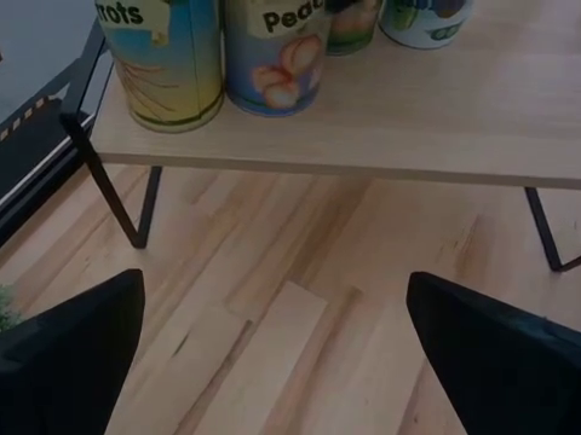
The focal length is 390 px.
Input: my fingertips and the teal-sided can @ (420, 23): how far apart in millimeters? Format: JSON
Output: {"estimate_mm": 265}
